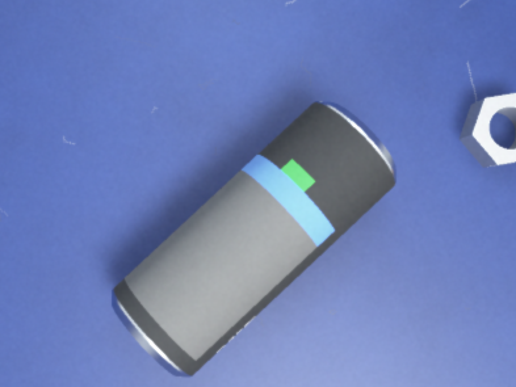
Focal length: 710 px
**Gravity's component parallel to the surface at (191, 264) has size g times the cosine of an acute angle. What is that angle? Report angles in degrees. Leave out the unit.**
65

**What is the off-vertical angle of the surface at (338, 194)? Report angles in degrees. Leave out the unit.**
68

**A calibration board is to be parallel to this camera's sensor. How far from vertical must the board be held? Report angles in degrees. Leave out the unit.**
84

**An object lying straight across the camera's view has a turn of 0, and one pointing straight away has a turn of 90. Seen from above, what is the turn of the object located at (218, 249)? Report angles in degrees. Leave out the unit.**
43

